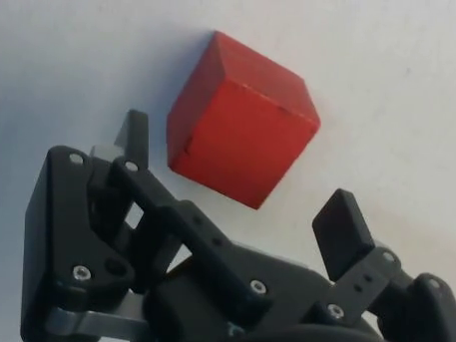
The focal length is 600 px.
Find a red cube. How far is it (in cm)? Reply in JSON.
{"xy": [242, 117], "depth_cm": 25.0}
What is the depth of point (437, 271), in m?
0.368
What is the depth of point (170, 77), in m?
0.292
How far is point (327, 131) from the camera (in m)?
0.309
